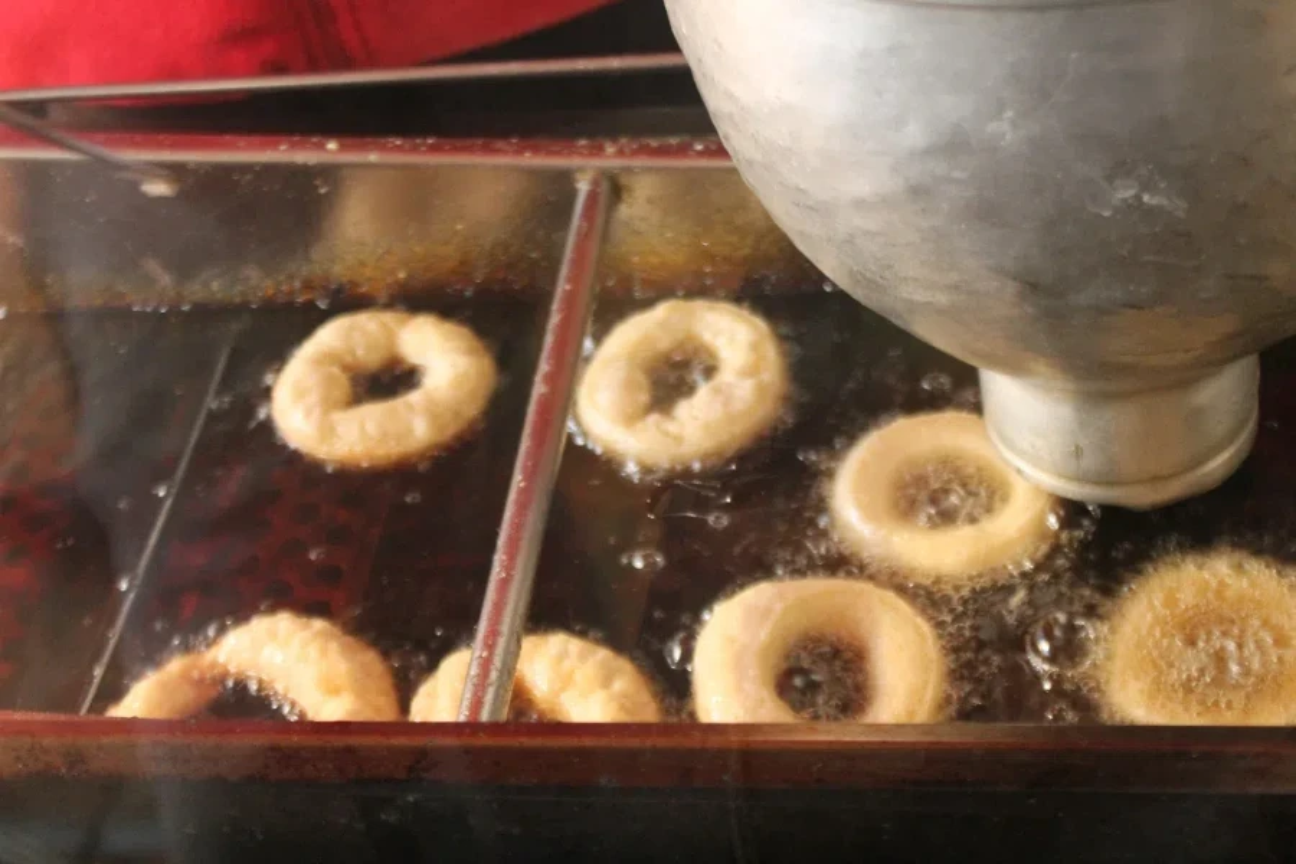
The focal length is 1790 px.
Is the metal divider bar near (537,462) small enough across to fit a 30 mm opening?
Yes
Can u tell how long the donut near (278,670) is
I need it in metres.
0.091 m
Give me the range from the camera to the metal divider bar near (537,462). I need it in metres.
0.568 m
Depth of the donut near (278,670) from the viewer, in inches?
22.9 in
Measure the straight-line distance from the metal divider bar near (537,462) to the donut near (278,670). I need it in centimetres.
10.9 cm
